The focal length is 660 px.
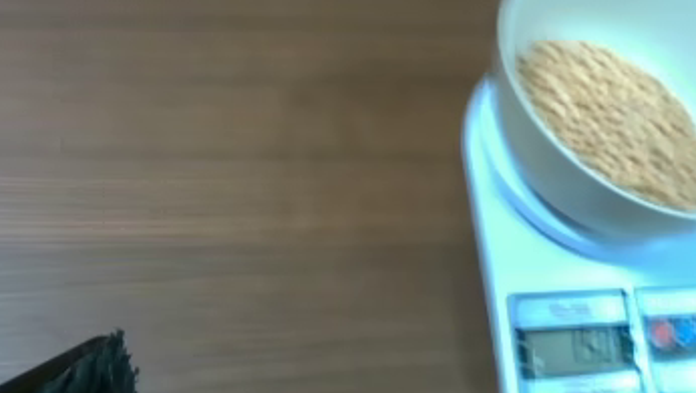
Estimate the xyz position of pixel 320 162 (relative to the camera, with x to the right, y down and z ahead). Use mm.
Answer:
(-14, -19, 371)

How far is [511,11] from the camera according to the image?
1.039 ft

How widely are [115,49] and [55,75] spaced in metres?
0.03

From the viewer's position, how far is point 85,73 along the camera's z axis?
38.0 cm

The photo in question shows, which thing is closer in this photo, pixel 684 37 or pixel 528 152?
pixel 528 152

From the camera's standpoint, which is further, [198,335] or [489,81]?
[489,81]

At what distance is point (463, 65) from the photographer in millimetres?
415

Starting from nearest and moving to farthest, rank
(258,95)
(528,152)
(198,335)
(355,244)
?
(528,152), (198,335), (355,244), (258,95)

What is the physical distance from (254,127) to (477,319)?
161 mm

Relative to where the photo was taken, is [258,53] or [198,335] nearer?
[198,335]

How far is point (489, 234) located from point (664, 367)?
11.2cm

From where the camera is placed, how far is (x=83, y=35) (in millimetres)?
391

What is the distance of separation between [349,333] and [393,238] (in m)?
0.06

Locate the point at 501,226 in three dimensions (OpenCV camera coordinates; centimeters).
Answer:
(8.1, 1.6, 33.7)

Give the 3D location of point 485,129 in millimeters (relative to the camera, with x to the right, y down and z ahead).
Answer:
(76, -36, 350)

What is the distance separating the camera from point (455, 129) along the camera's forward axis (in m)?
0.39

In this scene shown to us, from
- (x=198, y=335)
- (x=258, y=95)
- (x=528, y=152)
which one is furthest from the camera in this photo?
(x=258, y=95)

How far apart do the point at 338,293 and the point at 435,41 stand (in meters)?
0.18

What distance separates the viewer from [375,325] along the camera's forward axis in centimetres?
33.1

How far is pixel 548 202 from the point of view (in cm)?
32.5

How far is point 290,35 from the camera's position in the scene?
410 mm

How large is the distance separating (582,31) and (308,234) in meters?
0.20

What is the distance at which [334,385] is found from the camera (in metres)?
0.32
